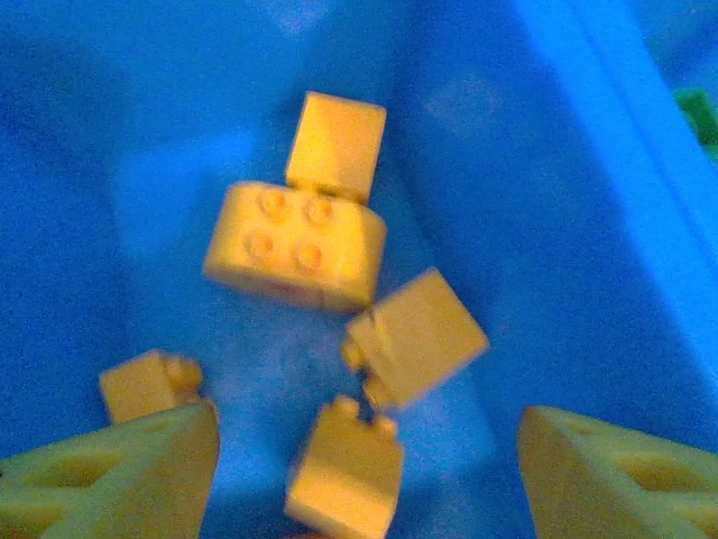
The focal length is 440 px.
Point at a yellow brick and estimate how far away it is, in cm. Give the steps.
Pixel: (334, 152)
Endpoints: (295, 137), (377, 156)
Span in pixels = sqrt((377 - 295)^2 + (156 - 137)^2) = 84 px
Real span: about 3.2 cm
Depth = focal length * real span / span in pixels = 440 * 3.2 / 84 = 16.8 cm
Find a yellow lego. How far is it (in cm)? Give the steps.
Pixel: (342, 493)
Endpoints: (305, 450), (398, 495)
Span in pixels = sqrt((398 - 305)^2 + (495 - 450)^2) = 103 px
Real span: about 3.2 cm
Depth = focal length * real span / span in pixels = 440 * 3.2 / 103 = 13.7 cm
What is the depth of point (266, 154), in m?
0.20
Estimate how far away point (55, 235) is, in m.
0.14
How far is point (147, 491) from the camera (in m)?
0.07
